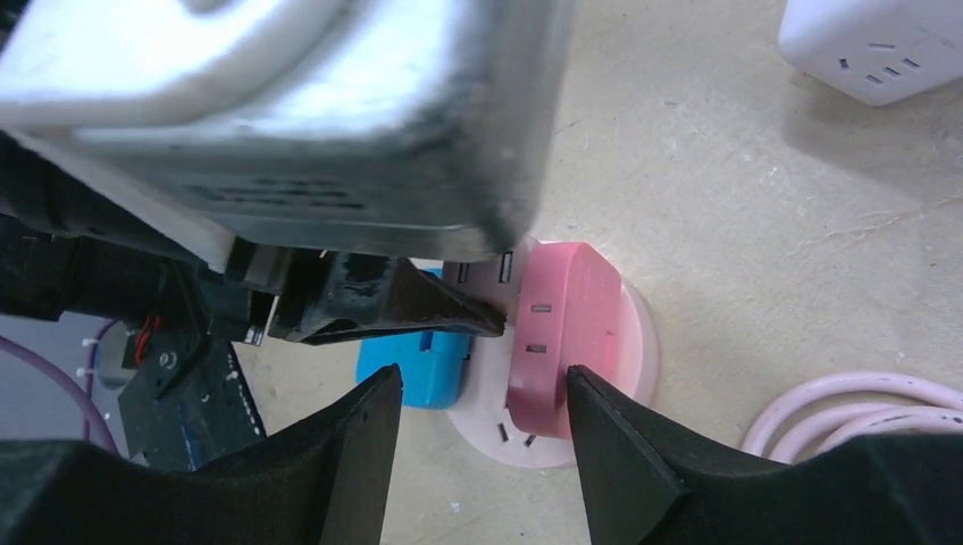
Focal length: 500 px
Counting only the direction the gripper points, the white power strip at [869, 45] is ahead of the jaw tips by 8.9 centimeters.
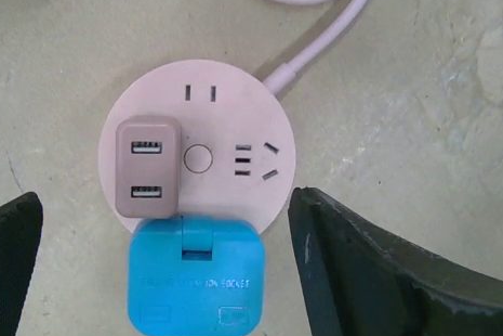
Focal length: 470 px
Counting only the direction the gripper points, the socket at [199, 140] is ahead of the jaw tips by 6.7 centimeters.
